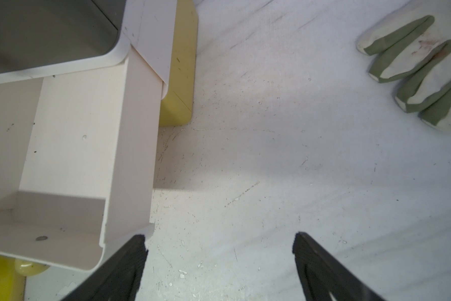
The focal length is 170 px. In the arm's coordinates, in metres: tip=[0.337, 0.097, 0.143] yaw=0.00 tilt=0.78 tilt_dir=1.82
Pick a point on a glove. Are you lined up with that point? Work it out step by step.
Glove: at (416, 38)
Spot straight below the gripper: (242, 218)
Offset right in the image: about 0.220 m
Offset up in the image: about 0.201 m
Image right, in the arm's axes = (cos(yaw), sin(yaw)) = (cos(0.00), sin(0.00)) = (1.000, 0.000)
Image up, in the arm's axes = (-sin(yaw), cos(yaw)) = (0.000, 1.000)
Move = offset right * image right + offset up * image up = 0.220 * (1.000, 0.000) + 0.201 * (0.000, 1.000) = (0.220, 0.201) m
Goal = tip + move = (0.337, 0.097) + (0.220, 0.201) = (0.557, 0.298) m
Length of the move = sqrt(0.220^2 + 0.201^2) = 0.298 m
Lined up (within 0.02 m)? 0.298 >= 0.02, so no
